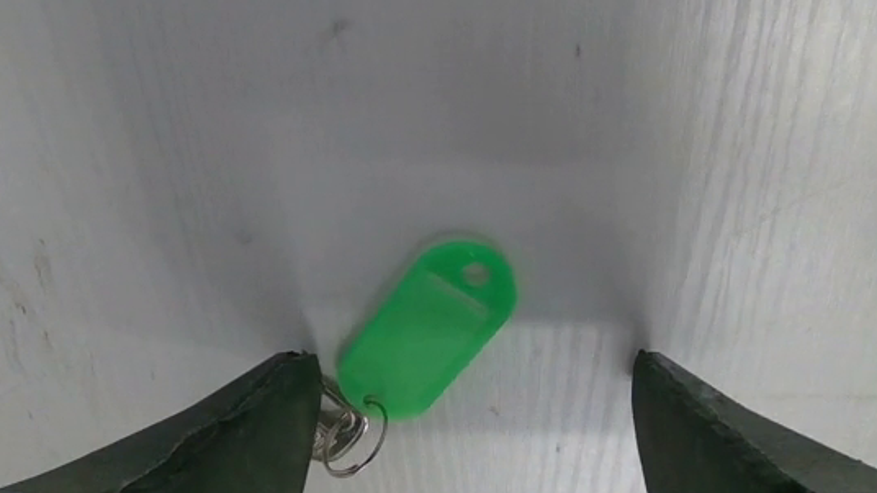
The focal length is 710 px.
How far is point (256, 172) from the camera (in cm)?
14.0
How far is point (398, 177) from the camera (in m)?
0.14
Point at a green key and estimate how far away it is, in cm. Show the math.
Position in the image: (447, 305)
Endpoints: (388, 296), (467, 363)
Span in the image = √((467 − 388)² + (363 − 296)²) = 104 px
Real span ≈ 2.2 cm
Depth = focal length × real span ÷ span in the image = 710 × 2.2 ÷ 104 = 15.0 cm
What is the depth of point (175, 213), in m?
0.15
